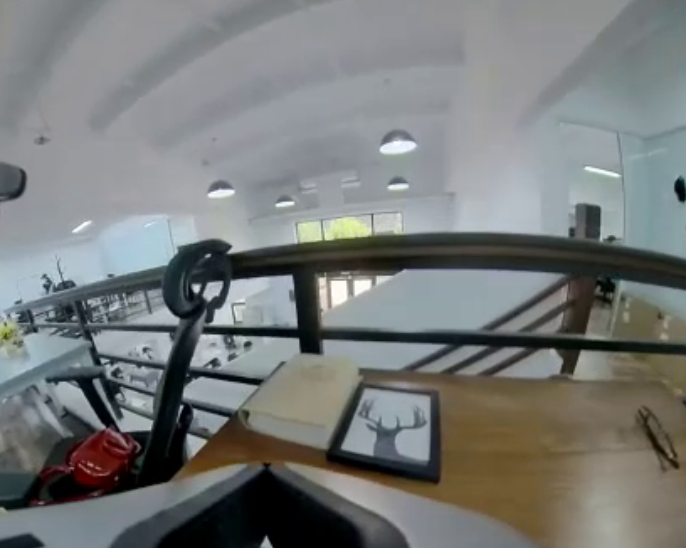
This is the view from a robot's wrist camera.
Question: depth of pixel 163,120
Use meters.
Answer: Maybe 3.379 meters.

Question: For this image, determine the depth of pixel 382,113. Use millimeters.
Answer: Its depth is about 4676 millimeters.

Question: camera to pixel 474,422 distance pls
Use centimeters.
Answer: 36.0 centimeters from the camera.

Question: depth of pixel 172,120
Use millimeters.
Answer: It's about 3473 millimeters away.

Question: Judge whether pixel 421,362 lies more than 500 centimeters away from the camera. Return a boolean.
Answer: False

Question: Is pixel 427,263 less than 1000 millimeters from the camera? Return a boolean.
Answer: True

